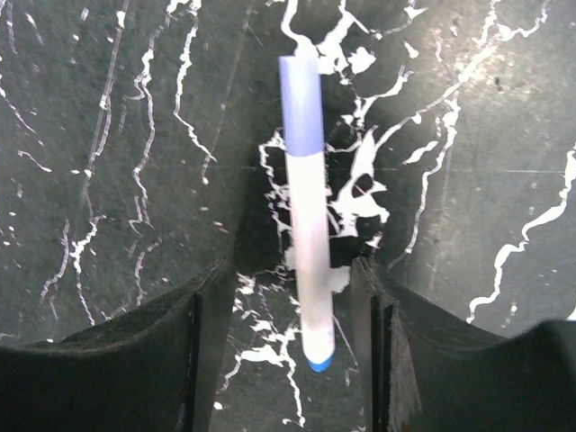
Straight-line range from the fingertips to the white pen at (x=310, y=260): 0.9 cm.
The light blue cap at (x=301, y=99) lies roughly 6.2 cm from the fingertips.
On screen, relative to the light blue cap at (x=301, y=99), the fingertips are lower.
